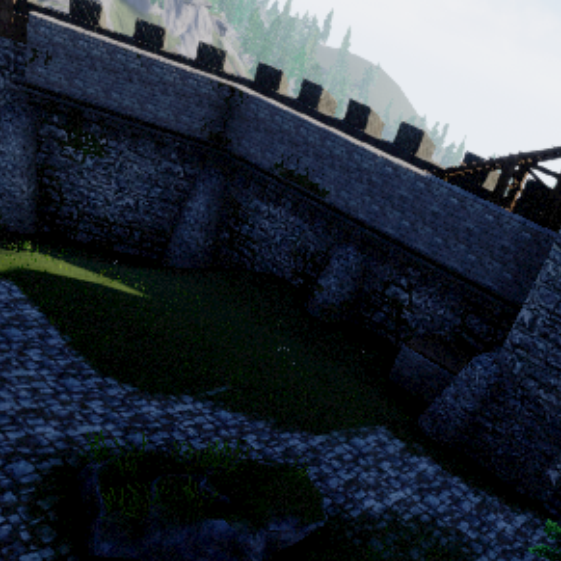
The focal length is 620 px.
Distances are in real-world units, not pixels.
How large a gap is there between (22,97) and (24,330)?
15.0 m

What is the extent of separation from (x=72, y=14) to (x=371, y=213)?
686 inches

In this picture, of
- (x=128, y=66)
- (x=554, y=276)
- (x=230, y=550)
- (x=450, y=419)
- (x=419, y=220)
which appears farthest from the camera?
(x=128, y=66)

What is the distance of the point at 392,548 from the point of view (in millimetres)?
13850

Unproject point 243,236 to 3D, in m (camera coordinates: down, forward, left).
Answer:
(-1.83, 30.20, 1.51)

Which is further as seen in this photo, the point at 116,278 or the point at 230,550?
the point at 116,278

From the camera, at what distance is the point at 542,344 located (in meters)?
17.3

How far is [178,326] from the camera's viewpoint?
2125 centimetres

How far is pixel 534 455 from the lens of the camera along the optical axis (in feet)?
57.0

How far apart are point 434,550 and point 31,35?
2551 cm

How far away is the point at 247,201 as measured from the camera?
29845 mm

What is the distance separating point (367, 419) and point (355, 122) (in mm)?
16359

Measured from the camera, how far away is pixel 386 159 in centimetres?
2418

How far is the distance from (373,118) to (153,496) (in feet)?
73.8

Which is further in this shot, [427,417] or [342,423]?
[427,417]

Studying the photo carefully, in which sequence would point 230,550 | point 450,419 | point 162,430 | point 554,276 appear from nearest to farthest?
point 230,550 < point 162,430 < point 554,276 < point 450,419

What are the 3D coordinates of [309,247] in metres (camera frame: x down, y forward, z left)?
(-1.25, 27.62, -1.41)

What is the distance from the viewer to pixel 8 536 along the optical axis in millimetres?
11218

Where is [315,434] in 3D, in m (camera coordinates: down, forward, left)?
(4.46, 17.26, -1.03)

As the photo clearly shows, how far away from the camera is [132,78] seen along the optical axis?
29.1 metres

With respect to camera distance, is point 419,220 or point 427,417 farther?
point 419,220

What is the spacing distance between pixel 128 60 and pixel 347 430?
751 inches

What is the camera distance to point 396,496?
15590 millimetres
